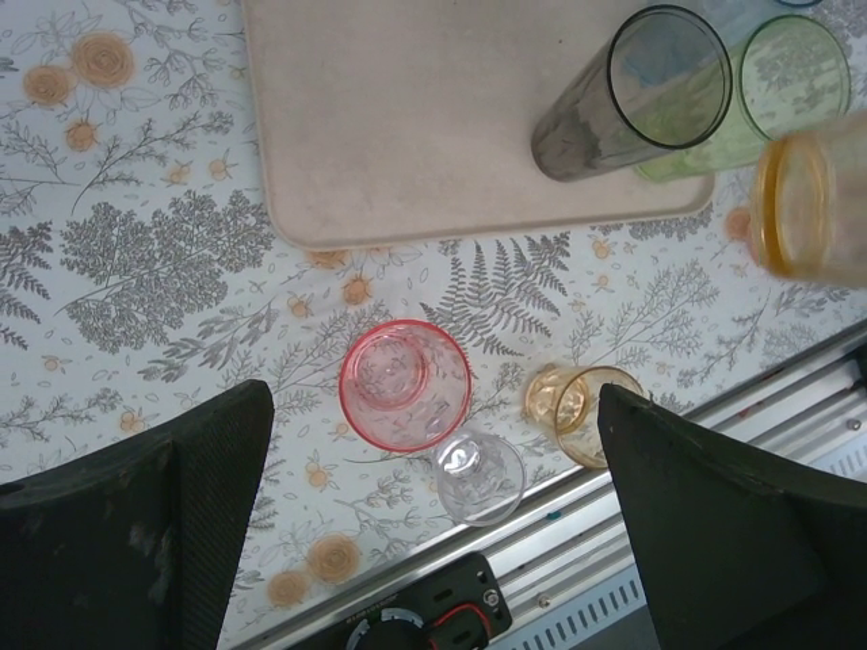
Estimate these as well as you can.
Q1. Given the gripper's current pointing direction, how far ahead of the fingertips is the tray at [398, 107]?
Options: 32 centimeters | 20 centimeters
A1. 32 centimeters

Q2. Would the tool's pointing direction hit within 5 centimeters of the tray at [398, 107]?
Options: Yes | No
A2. No

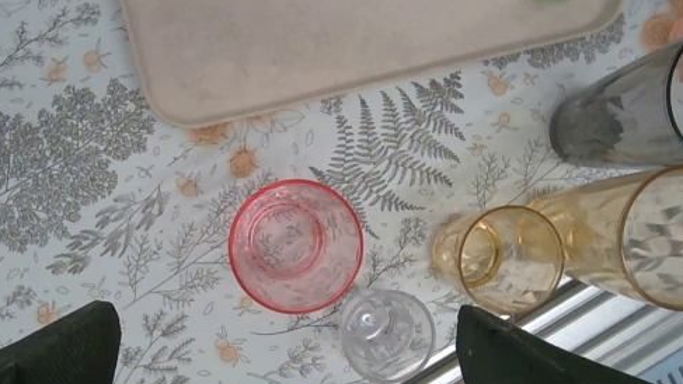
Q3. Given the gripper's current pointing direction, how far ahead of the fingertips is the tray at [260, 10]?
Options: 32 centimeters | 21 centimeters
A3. 32 centimeters

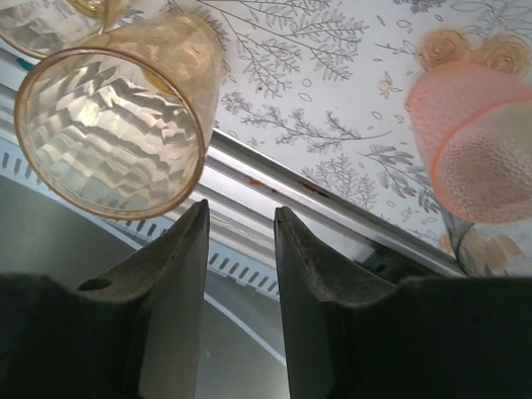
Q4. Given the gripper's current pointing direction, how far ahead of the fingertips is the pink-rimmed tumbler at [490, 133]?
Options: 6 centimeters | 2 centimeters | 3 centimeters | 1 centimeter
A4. 6 centimeters

